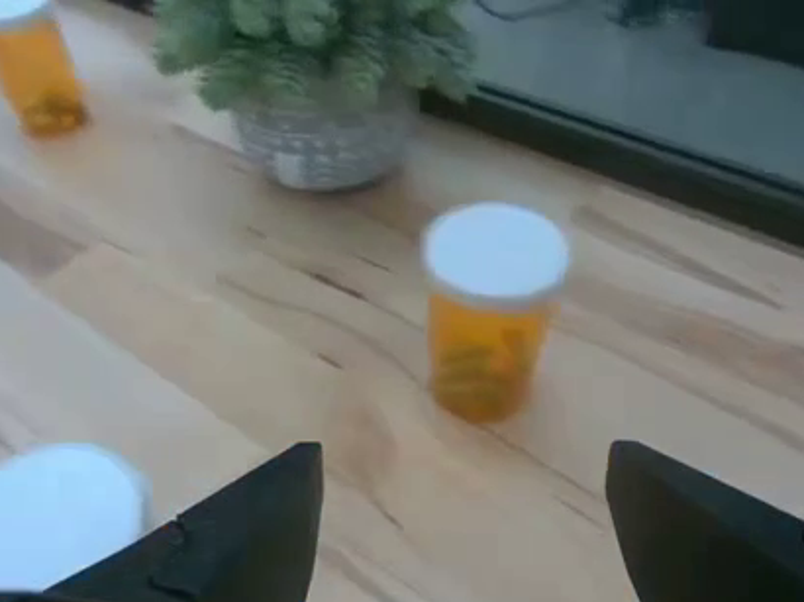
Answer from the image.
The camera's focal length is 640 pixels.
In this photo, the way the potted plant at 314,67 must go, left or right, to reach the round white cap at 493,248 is right.
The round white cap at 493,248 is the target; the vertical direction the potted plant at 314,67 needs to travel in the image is down.
